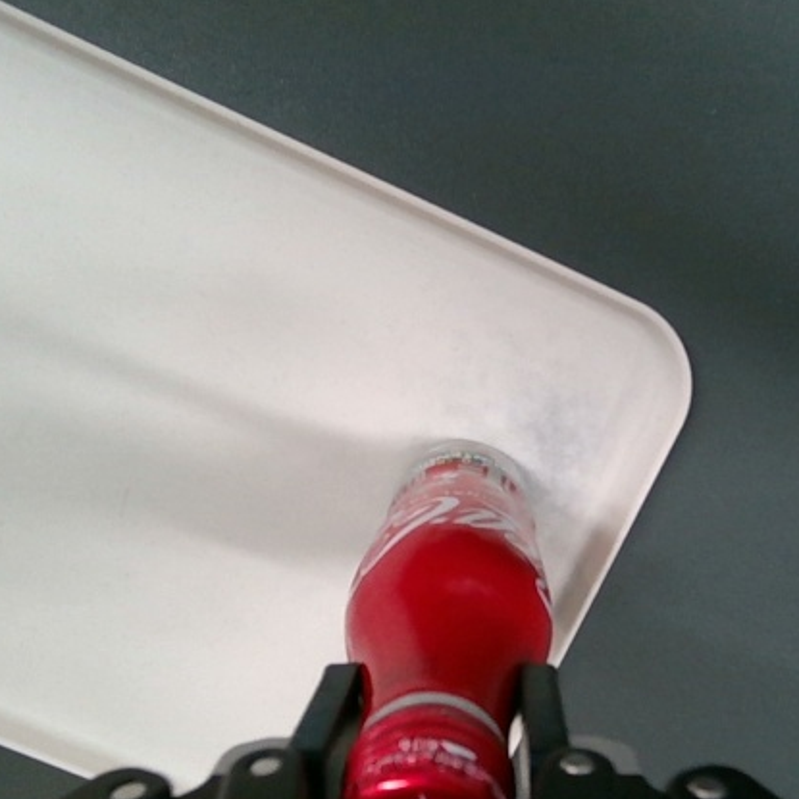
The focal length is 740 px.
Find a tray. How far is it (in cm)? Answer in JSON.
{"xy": [166, 345], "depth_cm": 27.1}
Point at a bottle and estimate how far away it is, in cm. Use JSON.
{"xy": [449, 603], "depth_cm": 14.1}
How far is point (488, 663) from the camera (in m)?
0.132
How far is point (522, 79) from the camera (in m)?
0.256
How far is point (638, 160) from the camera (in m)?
0.263
